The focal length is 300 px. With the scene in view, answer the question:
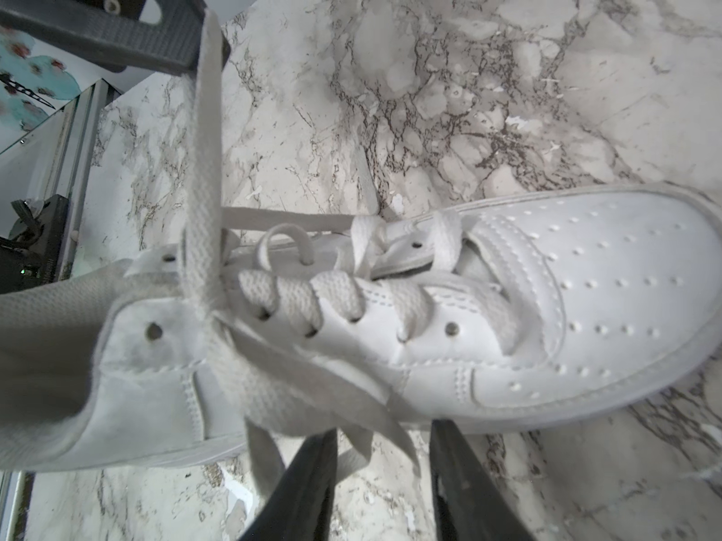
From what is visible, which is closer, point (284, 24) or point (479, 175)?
point (479, 175)

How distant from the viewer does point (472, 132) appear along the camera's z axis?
0.193m

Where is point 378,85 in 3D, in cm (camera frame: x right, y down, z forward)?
(1.5, -13.8, 24.1)

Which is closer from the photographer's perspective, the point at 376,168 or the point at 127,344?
the point at 127,344

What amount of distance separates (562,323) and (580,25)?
21.4 centimetres

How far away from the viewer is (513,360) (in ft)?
0.270

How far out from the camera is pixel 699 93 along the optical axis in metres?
0.150

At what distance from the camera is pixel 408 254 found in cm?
9.6

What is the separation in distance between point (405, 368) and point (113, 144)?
0.448 metres

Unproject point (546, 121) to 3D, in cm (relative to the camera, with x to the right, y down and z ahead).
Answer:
(11.2, -8.4, 17.7)

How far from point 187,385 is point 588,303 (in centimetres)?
11.5

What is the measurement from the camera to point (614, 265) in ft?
0.293

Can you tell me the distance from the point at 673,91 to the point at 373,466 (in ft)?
0.794

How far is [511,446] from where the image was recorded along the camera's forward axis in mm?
129

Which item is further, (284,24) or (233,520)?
(284,24)

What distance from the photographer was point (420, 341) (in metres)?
0.081

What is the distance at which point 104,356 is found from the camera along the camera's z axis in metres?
0.079

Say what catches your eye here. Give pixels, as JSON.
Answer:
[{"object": "lace", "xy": [205, 140]}]
